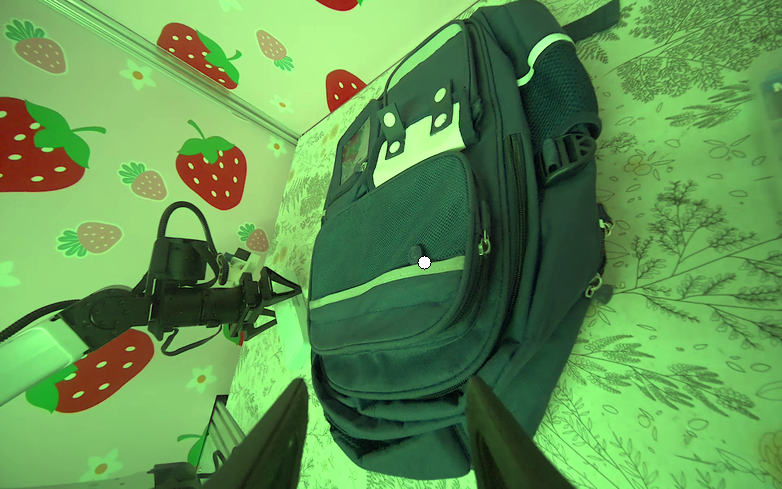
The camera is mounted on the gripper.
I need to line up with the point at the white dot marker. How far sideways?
30 mm right

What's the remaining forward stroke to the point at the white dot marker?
approx. 115 mm

